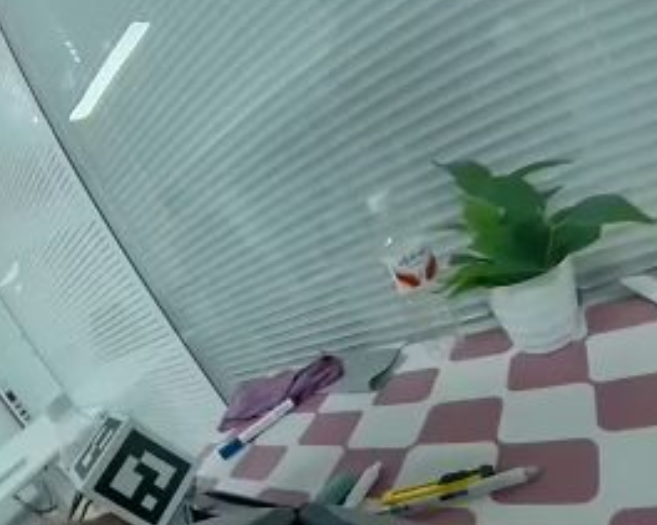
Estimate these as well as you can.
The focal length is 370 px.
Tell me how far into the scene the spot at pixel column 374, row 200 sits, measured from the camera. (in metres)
0.472 metres
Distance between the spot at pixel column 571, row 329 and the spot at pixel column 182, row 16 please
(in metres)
0.713 metres
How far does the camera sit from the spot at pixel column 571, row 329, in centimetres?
37.2 centimetres
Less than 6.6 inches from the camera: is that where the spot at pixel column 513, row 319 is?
no
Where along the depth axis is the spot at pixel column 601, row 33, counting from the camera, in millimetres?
363 millimetres
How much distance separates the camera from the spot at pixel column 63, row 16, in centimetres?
62.8 centimetres
